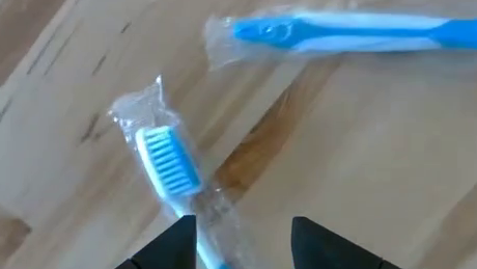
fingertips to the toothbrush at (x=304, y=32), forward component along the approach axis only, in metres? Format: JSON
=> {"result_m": 0.045}
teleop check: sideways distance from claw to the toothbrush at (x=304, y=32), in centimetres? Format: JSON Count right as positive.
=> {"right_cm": 2.6}
